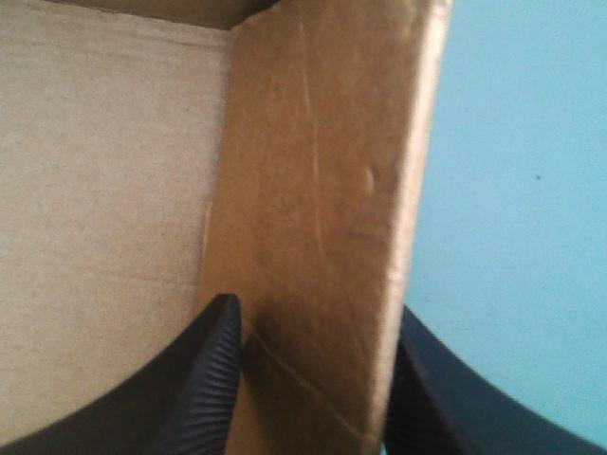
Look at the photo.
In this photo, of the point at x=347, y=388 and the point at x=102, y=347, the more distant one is the point at x=102, y=347.
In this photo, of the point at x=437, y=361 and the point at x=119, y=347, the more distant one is the point at x=119, y=347.
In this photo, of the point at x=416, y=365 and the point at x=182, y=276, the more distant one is the point at x=182, y=276.
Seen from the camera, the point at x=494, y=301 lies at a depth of 7in.
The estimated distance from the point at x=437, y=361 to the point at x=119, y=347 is 5in.
